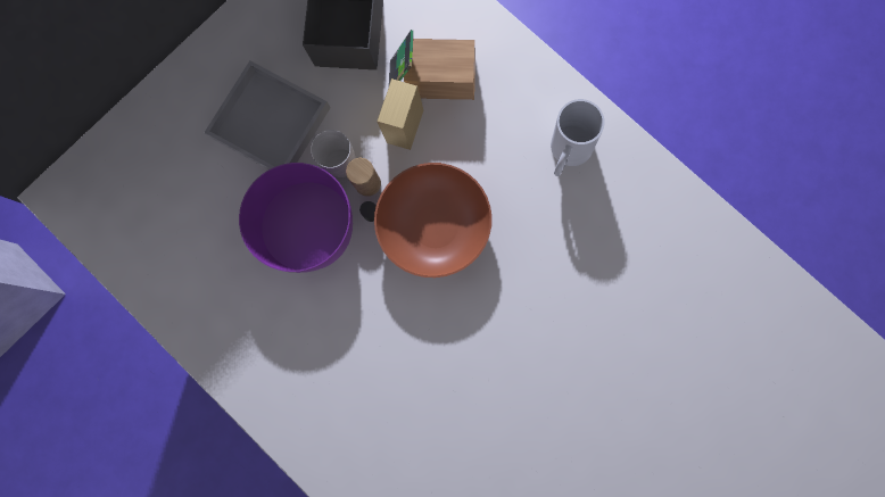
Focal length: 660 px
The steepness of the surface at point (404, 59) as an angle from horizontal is 64°.
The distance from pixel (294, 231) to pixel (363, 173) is 6 in.
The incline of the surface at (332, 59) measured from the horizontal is 90°.
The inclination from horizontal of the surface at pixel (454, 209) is 5°.
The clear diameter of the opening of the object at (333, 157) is 2 in.
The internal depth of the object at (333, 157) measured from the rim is 3 in.
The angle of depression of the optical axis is 79°.
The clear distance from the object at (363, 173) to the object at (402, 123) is 2 in.
